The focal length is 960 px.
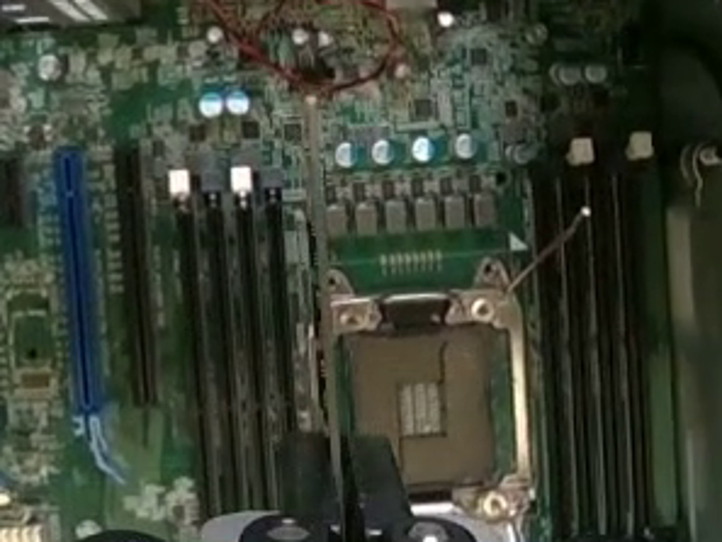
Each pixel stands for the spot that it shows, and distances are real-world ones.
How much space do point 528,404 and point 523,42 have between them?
0.130 meters

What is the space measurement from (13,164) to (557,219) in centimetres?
19.2

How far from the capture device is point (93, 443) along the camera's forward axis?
32.9cm

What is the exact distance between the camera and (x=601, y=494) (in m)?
0.364

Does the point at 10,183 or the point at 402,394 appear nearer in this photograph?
the point at 10,183

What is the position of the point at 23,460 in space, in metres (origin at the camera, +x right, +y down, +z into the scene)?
(-0.121, 0.068, 0.338)

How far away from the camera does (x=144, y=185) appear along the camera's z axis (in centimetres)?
33.1

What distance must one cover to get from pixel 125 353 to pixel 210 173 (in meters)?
0.074

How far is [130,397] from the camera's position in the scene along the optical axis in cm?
34.0

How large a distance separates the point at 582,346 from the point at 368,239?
0.283ft

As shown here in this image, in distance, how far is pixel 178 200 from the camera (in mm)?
325

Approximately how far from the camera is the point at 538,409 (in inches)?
14.14

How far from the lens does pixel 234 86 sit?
33.1 centimetres

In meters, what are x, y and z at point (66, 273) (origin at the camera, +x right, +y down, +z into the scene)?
(-0.102, 0.001, 0.325)

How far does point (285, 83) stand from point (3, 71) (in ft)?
0.326

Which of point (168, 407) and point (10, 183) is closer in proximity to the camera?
point (10, 183)

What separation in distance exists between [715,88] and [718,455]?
0.123m

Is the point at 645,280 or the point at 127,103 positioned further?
the point at 645,280

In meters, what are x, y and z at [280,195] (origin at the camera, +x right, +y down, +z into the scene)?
(-0.028, -0.026, 0.329)

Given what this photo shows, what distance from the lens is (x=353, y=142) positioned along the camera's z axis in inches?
13.32

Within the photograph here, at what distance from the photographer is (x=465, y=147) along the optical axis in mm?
336
